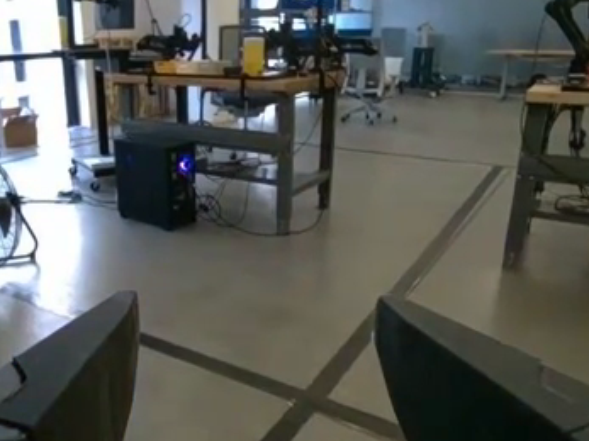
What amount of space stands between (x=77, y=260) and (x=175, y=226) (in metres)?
0.47

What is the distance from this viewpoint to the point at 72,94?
159.11 inches

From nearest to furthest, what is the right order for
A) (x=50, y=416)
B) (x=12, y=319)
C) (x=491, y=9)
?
(x=50, y=416)
(x=12, y=319)
(x=491, y=9)

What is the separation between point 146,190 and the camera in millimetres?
2330

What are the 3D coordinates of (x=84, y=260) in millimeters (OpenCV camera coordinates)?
(-786, 149, 1960)

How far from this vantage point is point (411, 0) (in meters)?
4.65

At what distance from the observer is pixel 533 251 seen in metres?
2.14

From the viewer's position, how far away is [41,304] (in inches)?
64.41

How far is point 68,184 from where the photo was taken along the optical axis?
2752mm

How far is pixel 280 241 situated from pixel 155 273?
512mm

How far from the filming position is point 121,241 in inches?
83.86

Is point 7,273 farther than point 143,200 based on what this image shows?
No

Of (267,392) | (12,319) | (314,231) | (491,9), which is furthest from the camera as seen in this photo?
(491,9)

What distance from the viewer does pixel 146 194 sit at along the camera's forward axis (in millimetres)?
2332

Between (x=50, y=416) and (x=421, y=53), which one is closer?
(x=50, y=416)

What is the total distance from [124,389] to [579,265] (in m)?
2.18

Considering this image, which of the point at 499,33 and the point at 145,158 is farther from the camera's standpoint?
the point at 499,33

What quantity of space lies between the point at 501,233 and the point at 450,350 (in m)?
2.25

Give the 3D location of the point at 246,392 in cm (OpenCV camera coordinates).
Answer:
(-11.6, 40.7, 129.7)

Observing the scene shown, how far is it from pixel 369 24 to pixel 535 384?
4.92 meters

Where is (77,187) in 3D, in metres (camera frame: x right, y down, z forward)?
(-1.134, -0.173, 2.735)

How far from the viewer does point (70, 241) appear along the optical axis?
2.11 metres

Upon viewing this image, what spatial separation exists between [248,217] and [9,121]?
2.18m
